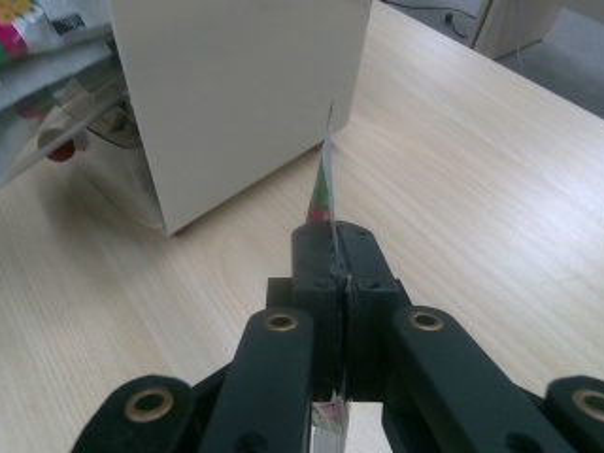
Determine the additional camera distance of the spot at 414,146 over the spot at 25,319. [millimeters] A rough figure will do.
114
Hey, which is nearer the camera, the spot at 521,218 or the spot at 97,246?
spot at 97,246
What's the distance to the spot at 33,278 from the camera position? [millimeters] A rough figure will do.
223
Give the 3D distance separating the spot at 435,282 and the spot at 414,146. [millimeters] A rough figure will do.
123
